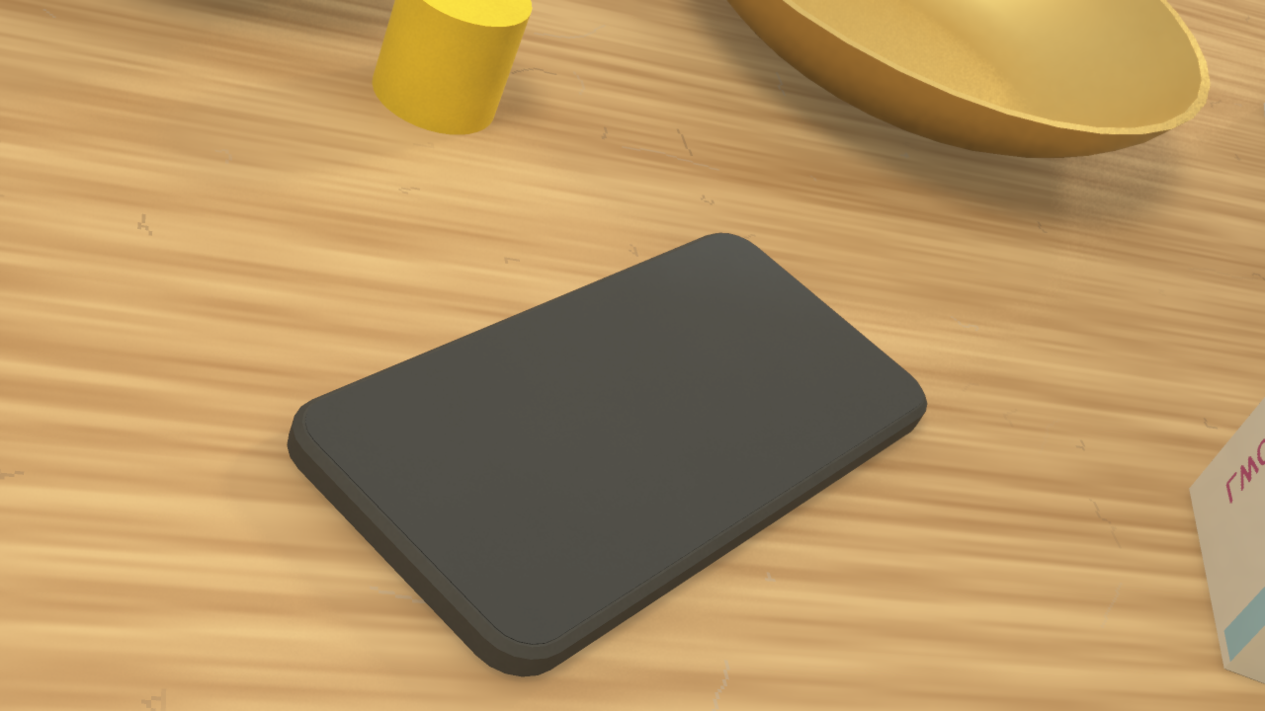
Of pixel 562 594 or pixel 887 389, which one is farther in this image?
pixel 887 389

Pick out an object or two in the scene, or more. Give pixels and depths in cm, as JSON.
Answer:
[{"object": "cylinder", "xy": [449, 61], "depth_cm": 38.2}]

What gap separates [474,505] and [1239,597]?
0.571 feet

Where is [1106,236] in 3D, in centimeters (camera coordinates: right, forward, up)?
(14.1, 47.7, 3.6)

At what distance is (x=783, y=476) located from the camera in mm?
331

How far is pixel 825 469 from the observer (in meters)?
0.34

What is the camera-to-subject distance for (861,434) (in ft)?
1.15

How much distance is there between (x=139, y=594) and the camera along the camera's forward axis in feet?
0.87

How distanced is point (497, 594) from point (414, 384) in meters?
0.05

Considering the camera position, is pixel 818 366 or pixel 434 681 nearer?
pixel 434 681

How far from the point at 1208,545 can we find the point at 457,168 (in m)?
0.20

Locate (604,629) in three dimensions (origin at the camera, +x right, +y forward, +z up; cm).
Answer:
(-0.5, 28.9, -5.0)

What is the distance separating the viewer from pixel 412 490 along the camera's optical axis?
0.29m

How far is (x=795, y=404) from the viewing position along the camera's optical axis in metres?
0.35

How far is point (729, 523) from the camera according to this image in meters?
0.32

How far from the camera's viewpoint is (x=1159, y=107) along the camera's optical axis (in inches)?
19.41

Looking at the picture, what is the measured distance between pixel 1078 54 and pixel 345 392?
326 mm
